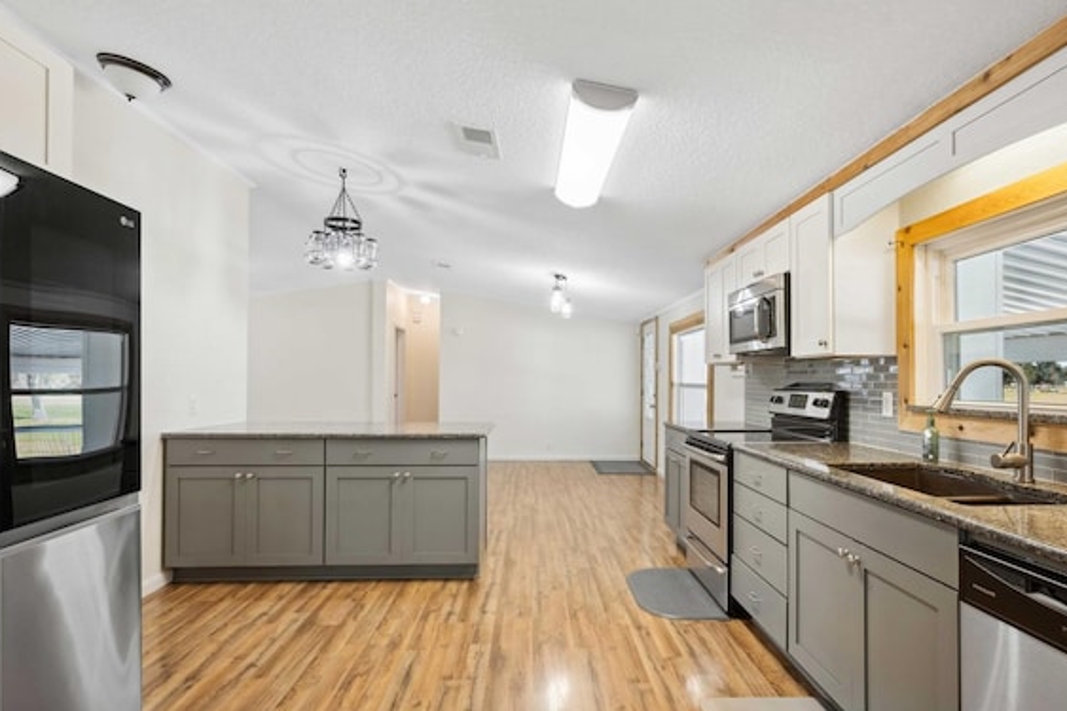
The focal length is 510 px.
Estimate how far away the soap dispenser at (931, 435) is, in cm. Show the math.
Edges: (931, 413), (931, 462)
Real size ~ 19.7 cm
Size in the image = 462 - 413 = 49 px
Distance = focal length * real size / size in the image = 510 * 19.7 / 49 = 205.0 cm
